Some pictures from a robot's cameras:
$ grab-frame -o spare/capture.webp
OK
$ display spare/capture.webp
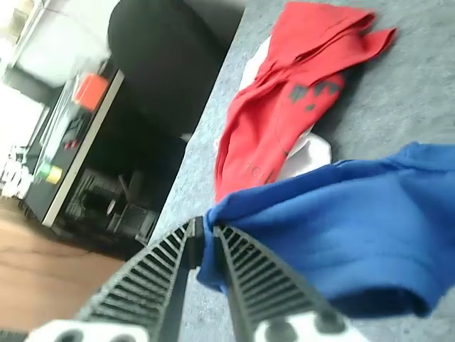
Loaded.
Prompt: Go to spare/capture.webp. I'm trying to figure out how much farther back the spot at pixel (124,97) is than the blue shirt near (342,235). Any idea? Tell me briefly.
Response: That's about 895mm.

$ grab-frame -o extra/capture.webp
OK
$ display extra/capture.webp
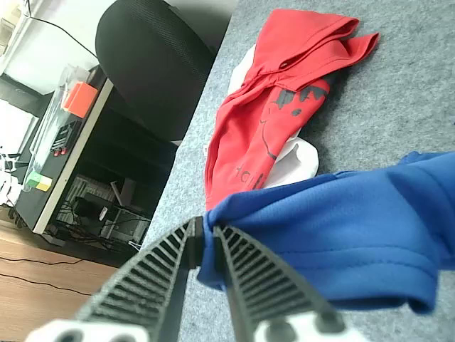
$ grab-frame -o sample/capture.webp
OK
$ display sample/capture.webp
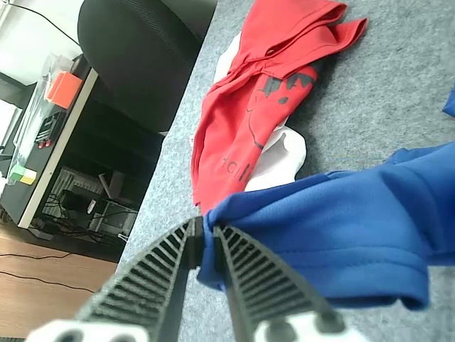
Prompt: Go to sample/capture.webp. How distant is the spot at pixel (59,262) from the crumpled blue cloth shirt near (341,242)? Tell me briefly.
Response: Around 1379mm, point to point.

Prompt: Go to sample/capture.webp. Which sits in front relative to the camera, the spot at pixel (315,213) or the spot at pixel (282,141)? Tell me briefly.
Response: The spot at pixel (315,213).

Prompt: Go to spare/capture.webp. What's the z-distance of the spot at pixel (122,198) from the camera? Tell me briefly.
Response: Around 1537mm.

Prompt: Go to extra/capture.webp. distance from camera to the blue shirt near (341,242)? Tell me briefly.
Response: 131mm from the camera.

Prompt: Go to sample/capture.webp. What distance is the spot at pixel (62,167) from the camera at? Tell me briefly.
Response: About 954mm.

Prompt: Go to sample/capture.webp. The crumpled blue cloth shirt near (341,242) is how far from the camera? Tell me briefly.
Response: Roughly 131mm.

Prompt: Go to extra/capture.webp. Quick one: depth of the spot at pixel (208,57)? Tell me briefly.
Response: Looks like 604mm.

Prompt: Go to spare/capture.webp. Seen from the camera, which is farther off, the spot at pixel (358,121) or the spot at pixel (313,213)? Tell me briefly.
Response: The more distant is the spot at pixel (358,121).

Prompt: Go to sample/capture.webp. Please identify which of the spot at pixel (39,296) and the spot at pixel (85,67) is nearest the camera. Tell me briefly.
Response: The spot at pixel (85,67) is closer.

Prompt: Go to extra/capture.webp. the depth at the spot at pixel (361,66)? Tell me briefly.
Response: The spot at pixel (361,66) sits about 320mm away.

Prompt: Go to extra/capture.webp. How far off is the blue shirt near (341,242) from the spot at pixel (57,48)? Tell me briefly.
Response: 1312mm or so.

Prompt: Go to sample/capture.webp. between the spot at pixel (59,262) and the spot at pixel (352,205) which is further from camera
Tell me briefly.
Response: The spot at pixel (59,262), I'd say.

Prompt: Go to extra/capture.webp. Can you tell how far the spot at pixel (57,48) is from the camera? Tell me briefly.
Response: Depth: 1164mm.

